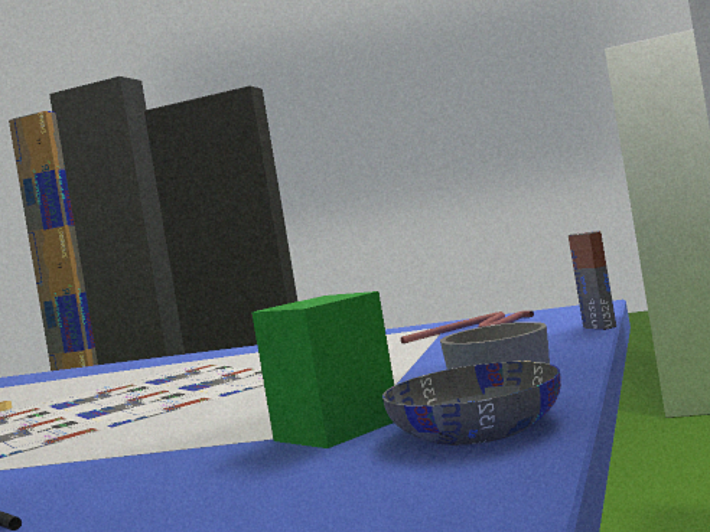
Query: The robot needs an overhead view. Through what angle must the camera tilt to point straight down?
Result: 88°
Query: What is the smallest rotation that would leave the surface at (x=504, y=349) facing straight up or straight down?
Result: 86°
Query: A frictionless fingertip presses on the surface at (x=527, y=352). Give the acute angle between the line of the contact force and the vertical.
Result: 86°
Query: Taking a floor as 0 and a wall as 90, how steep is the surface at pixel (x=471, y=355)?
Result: 86°
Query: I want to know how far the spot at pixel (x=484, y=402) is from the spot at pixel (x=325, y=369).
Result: 9 centimetres
